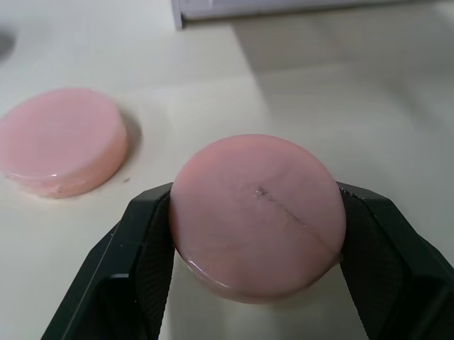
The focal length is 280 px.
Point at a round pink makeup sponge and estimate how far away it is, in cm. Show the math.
Pixel: (257, 212)
Opposite edges: (174, 242), (339, 191)
Span in the image = sqrt((339 - 174)^2 + (242 - 191)^2) = 173 px
Real span ≈ 5.1 cm
Depth = focal length * real span / span in the image = 280 * 5.1 / 173 = 8.3 cm
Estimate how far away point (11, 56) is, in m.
0.168
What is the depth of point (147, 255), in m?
0.066
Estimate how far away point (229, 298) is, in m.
0.074
